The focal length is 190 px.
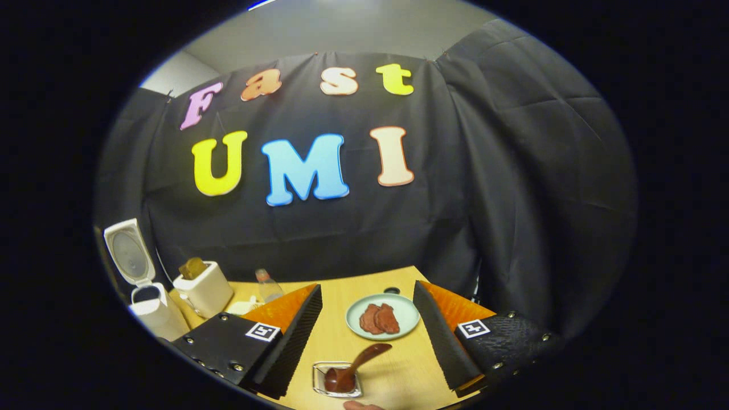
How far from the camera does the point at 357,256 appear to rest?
76.5 centimetres

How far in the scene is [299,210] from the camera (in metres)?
0.71

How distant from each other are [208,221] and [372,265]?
0.81 metres

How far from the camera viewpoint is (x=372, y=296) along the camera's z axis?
494 mm

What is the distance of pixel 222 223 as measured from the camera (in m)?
0.64

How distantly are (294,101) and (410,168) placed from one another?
654 mm

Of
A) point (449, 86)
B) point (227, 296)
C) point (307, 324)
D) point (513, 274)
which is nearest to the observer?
point (307, 324)

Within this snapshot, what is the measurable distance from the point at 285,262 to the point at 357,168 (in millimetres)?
554

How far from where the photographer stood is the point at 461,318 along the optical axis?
75mm

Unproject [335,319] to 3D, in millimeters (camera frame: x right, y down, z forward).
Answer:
(-86, 355, 421)

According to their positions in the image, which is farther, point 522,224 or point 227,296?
point 522,224

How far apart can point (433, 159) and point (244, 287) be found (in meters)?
1.05

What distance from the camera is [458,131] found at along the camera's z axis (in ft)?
2.56

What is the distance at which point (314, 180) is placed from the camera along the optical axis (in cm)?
71.9

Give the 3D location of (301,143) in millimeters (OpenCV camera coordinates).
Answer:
(-269, -306, 695)

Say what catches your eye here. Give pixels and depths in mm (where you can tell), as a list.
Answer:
- rice cooker (149,310)
- pale green plate (407,310): 416 mm
- wooden spoon (357,363)
- small clear chopstick holder (319,388)

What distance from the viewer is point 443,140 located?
78.1cm

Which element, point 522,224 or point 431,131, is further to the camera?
point 431,131
